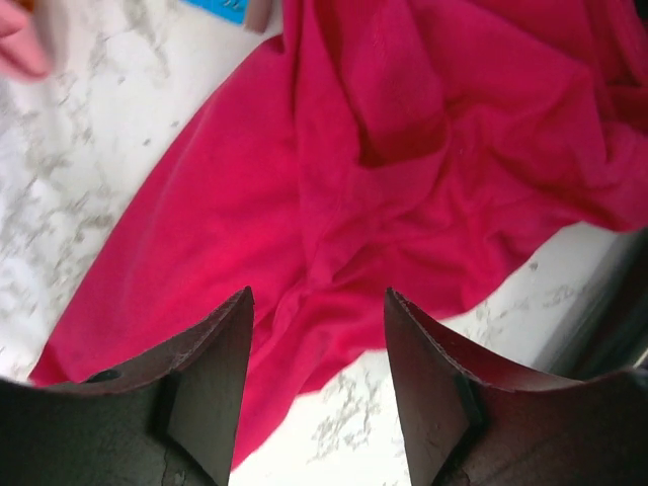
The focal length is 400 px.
Operator: does the surface at (452, 263) exceed 400 millimetres in distance from the camera
Robot: No.
Operator: what is distance between the surface at (420, 120) and the surface at (35, 36)
Roughly is fine. Say it as you would aloud.
Robot: Two hundred twelve millimetres.
Operator: what's the real distance the surface at (243, 167) to the surface at (413, 153)
Roughly is fine. Say it as you would aloud.
Robot: Ninety-nine millimetres.
Operator: What's the distance from my viewpoint to the surface at (413, 153)? Roughly is fine. Say it as you would aloud.
Robot: One hundred ninety-five millimetres.
